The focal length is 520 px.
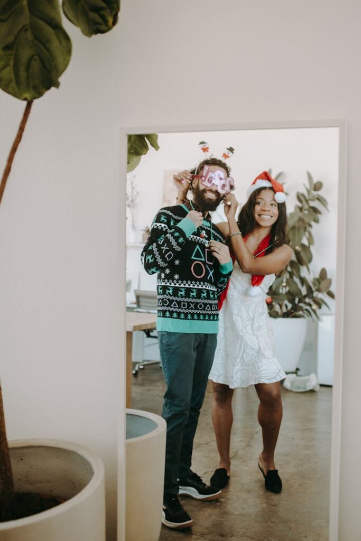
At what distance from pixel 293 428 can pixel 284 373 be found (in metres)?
0.16

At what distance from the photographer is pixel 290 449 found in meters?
1.51

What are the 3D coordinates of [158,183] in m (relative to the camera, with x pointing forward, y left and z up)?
(1.57, 0.07, 0.26)

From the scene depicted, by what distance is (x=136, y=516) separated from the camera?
1614 mm

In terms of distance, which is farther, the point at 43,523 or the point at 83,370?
the point at 83,370

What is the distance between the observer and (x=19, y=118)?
1762mm

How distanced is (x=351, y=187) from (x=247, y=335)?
522 millimetres

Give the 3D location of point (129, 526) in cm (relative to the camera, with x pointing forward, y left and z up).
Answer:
(162, 16, -80)

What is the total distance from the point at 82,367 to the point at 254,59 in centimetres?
111

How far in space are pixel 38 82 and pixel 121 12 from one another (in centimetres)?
46

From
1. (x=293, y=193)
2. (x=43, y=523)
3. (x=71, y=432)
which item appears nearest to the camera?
(x=43, y=523)

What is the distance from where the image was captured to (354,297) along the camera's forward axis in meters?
1.50

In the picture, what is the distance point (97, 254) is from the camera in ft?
5.56

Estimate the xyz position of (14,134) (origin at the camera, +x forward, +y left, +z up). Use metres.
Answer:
(1.77, 0.57, 0.46)

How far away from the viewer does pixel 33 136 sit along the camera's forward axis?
1.73 meters

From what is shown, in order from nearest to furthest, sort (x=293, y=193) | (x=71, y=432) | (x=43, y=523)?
(x=43, y=523)
(x=293, y=193)
(x=71, y=432)

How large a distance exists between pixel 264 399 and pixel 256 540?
0.42 metres

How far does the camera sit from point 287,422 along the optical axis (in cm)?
153

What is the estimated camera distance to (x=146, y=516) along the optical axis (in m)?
1.60

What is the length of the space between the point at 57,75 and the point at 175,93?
1.28 ft

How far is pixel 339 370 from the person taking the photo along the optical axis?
4.88 ft
